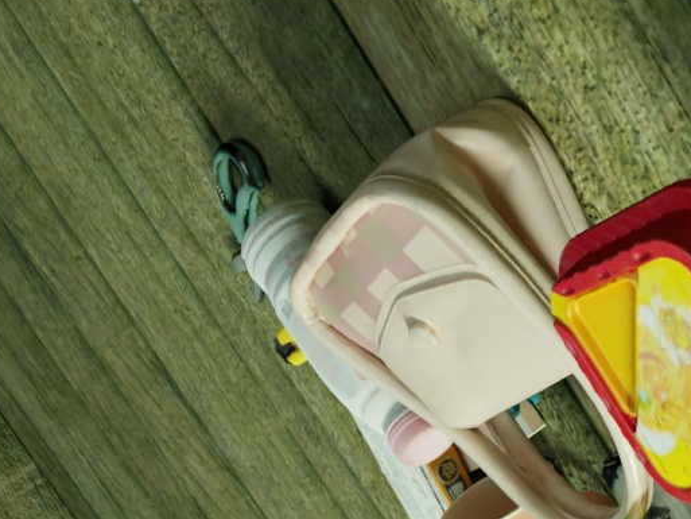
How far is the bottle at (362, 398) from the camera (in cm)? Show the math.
Edge pixels: (269, 208), (411, 466)
Actual size ≈ 18.7 cm
Size in the image = √((411 - 269)² + (466 - 208)²) = 294 px
Focal length ≈ 1240 px
Depth = focal length · actual size / size in the image = 1240 · 18.7 / 294 = 78.9 cm
